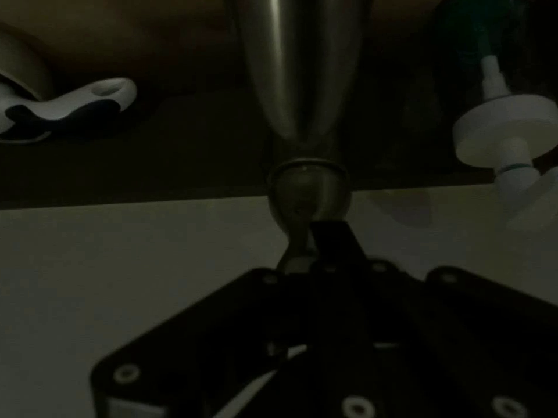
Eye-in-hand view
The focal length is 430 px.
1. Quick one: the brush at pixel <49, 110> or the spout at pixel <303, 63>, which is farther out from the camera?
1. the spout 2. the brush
2.
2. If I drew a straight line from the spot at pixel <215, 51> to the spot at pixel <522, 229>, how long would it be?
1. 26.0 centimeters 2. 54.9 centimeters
1.
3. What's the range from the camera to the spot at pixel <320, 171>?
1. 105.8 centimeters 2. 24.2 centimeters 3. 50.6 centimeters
2.
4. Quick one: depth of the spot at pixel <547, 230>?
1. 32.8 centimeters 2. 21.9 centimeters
1.
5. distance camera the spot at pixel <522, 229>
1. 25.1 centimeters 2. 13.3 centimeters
1.
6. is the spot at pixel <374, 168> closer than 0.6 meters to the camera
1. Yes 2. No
1.
